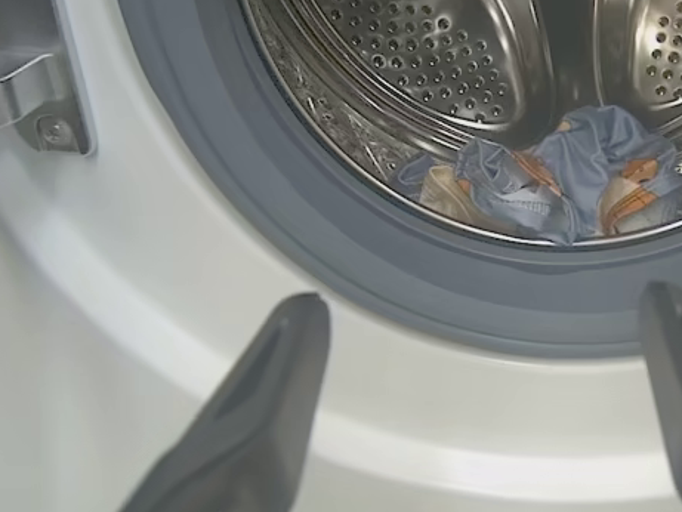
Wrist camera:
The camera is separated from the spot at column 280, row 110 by 35.9 cm.
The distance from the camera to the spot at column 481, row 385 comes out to 34.9 cm.
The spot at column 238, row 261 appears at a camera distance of 33.3 cm.
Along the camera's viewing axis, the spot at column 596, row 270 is 32.8 cm out.
